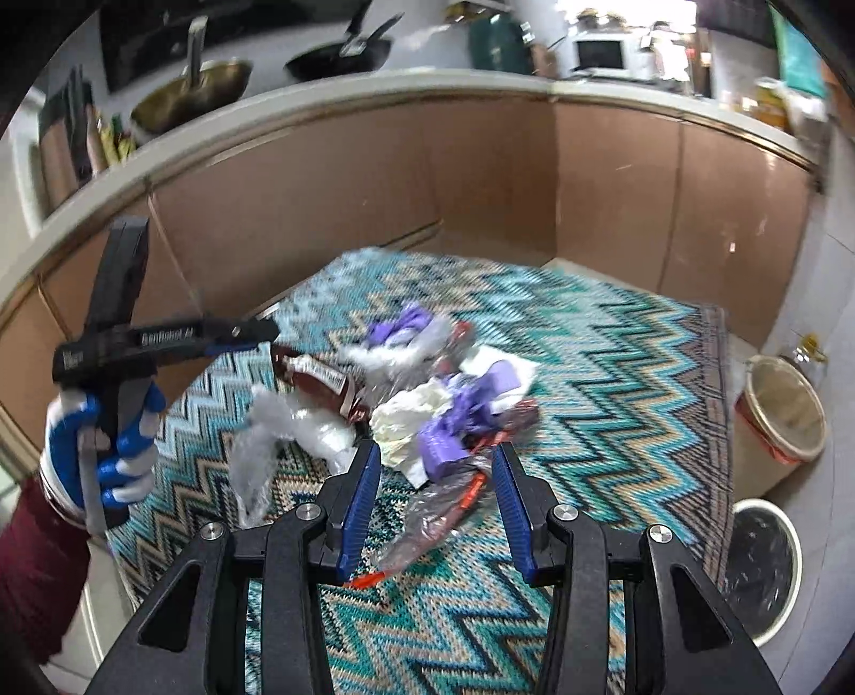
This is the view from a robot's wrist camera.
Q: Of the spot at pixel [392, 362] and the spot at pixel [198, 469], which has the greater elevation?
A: The spot at pixel [392, 362]
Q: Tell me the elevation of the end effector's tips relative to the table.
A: ~10.3 centimetres
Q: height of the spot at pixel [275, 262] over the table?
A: ~2.6 centimetres
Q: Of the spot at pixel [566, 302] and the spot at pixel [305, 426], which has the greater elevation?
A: The spot at pixel [305, 426]
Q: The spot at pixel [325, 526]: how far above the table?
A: ~14.4 centimetres
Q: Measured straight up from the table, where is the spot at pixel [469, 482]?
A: ~2.0 centimetres
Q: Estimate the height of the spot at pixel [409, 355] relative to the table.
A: ~2.0 centimetres
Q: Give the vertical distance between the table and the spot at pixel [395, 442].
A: ~3.0 centimetres
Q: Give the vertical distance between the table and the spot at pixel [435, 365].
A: ~1.6 centimetres
